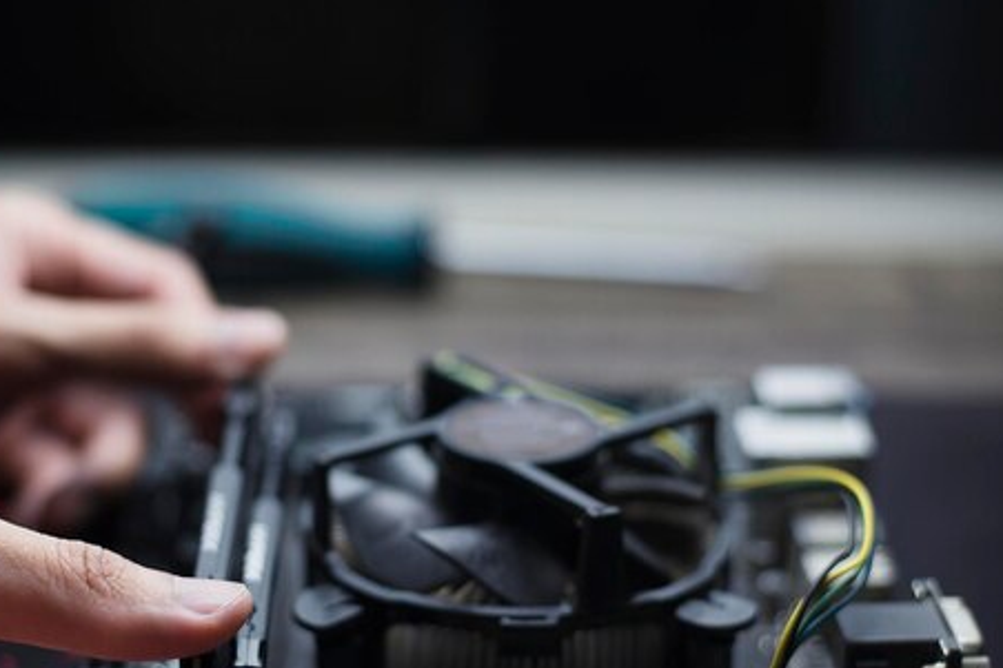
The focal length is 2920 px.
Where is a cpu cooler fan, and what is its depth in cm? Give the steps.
Position in the image: (518, 553)
Endpoints: (300, 598), (731, 522)
Size in the image = √((731 - 300)² + (598 - 522)²) = 438 px
Actual size ≈ 8.1 cm
Distance from the camera = focal length × actual size / size in the image = 2920 × 8.1 / 438 = 54.0 cm
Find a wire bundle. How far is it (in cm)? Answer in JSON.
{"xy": [828, 580], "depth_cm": 52.4}
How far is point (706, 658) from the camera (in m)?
0.536
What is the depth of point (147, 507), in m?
0.628
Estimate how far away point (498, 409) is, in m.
0.568
